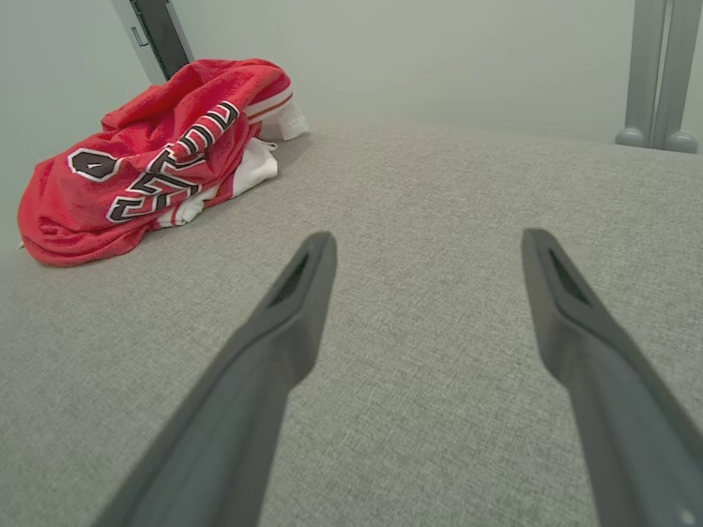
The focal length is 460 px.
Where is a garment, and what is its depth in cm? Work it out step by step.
Position in the image: (148, 157)
Edges: (20, 233), (292, 88)
Span in pixels = √((292 - 20)² + (233 - 88)²) = 308 px
Physical span ≈ 25.1 cm
Depth = focal length × physical span / span in pixels = 460 × 25.1 / 308 = 37.5 cm
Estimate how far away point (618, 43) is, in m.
0.608
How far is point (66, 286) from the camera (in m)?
0.333
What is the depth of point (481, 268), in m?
0.263
